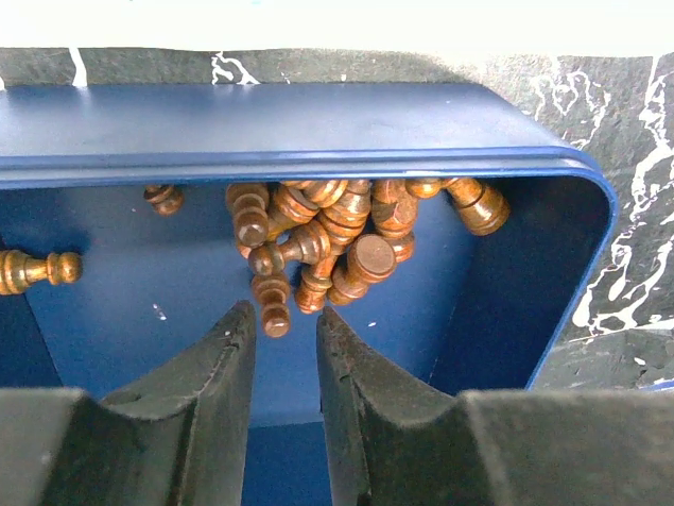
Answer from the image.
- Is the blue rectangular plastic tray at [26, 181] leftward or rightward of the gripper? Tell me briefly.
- Relative to my fingers, the blue rectangular plastic tray at [26, 181] is on my left.
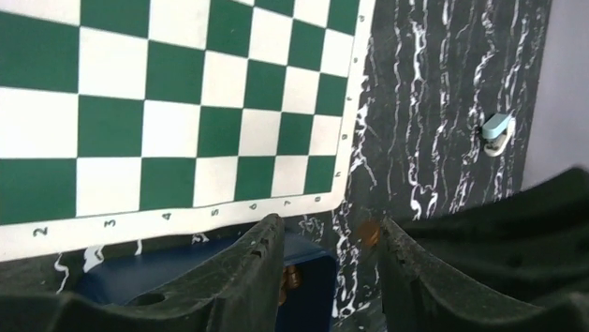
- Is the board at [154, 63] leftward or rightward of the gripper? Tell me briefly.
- Relative to my fingers, the board at [154, 63] is on my left.
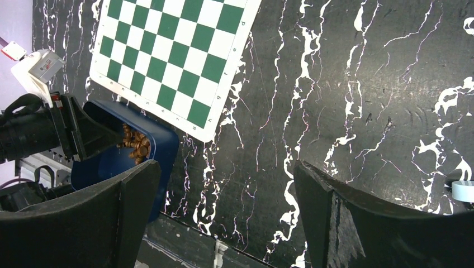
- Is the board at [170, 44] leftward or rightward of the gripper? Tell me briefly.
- Relative to my fingers, the board at [170, 44] is on my left.
